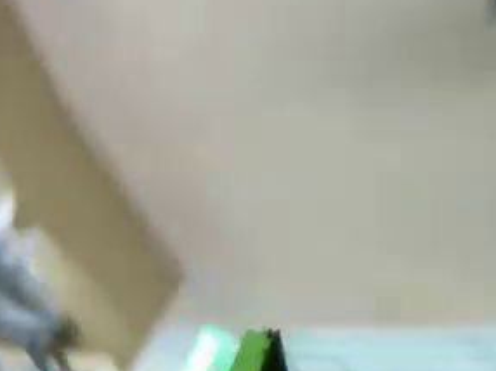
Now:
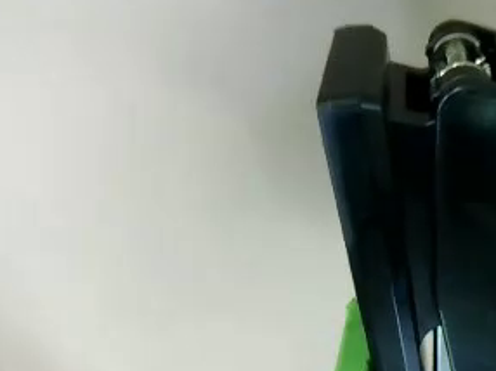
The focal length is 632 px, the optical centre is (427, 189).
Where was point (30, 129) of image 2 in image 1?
out of view
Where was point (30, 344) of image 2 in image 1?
out of view
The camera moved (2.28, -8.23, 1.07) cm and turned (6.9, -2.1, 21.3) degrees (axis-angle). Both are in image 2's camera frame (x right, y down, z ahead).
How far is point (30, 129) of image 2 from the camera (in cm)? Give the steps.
Same point in image 1: out of view, so can't triangulate
Depth by eye ≈ 18.3 cm
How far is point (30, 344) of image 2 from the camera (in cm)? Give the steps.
Same point in image 1: out of view, so can't triangulate
Depth by eye ≈ 25.1 cm
